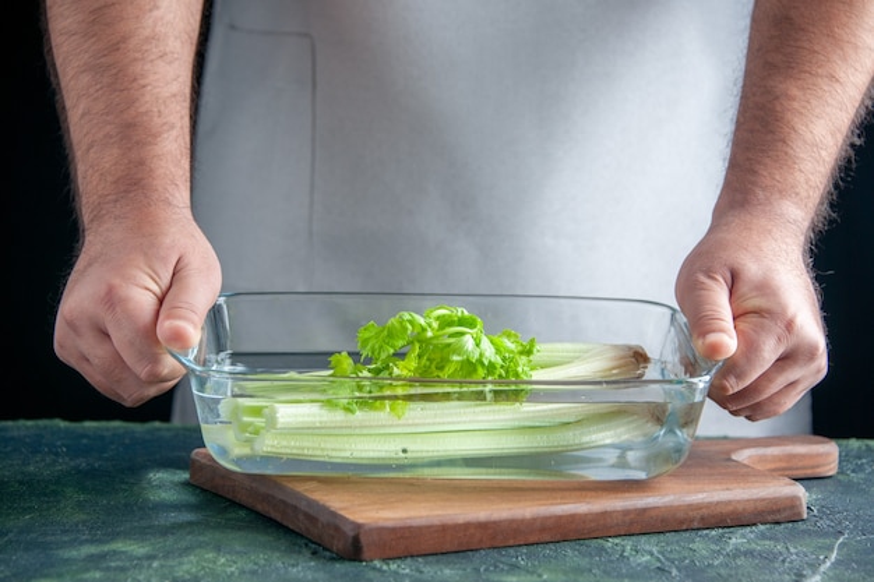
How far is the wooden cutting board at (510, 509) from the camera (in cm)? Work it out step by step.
Edge pixels: (193, 485), (836, 472)
Actual span ≈ 32.8 cm
Span in the image = √((836 − 193)² + (485 − 472)²) = 643 px
Focal length ≈ 1980 px
Distance from the camera = focal length × actual span / span in the image = 1980 × 32.8 / 643 = 101.0 cm
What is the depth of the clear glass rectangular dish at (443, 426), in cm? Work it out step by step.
Edge pixels: (184, 368), (716, 368)
Actual span ≈ 27.6 cm
Span in the image = 716 − 184 = 532 px
Distance from the camera = focal length × actual span / span in the image = 1980 × 27.6 / 532 = 102.7 cm
